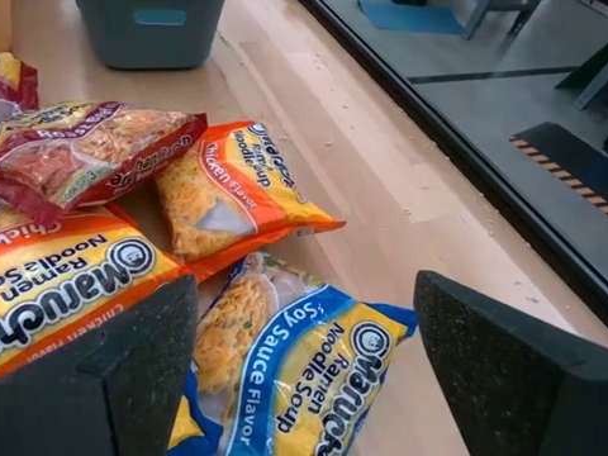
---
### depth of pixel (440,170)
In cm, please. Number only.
42.3

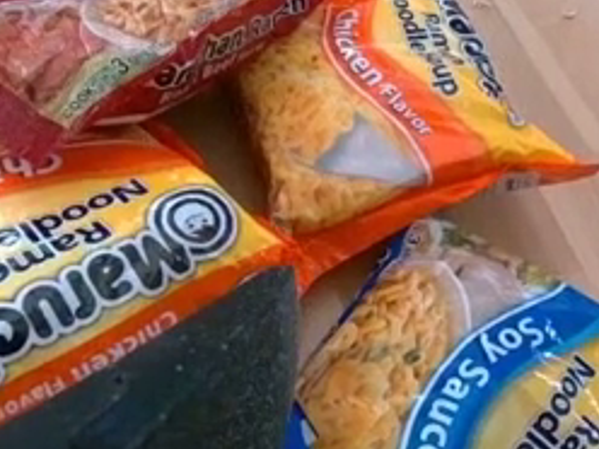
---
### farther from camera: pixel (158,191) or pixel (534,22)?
pixel (534,22)

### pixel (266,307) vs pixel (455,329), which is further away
pixel (455,329)

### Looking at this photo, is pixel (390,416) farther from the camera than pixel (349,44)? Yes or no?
No.

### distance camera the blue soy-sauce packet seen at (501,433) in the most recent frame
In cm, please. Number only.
19.9

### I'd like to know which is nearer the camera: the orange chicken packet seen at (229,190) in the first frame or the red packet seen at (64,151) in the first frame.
red packet

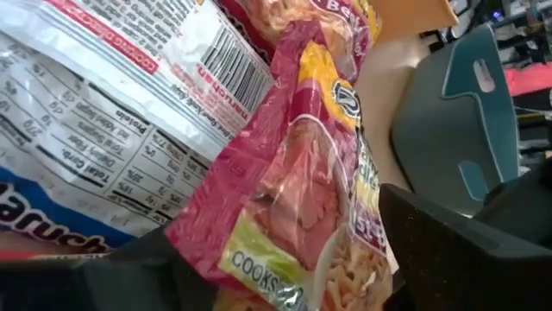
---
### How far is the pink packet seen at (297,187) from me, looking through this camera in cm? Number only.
8.0

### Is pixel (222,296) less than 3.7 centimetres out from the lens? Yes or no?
No.

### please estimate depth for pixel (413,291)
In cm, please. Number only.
8.0

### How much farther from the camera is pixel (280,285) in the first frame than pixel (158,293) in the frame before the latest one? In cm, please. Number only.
3.1

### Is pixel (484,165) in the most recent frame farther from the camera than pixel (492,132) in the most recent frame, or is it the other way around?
pixel (492,132) in the most recent frame

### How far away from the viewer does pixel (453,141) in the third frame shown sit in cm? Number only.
23.0

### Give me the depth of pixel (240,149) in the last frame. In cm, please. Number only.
8.2

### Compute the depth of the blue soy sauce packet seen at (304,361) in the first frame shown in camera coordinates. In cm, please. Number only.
20.5

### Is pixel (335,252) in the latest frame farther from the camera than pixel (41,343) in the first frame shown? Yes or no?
No.

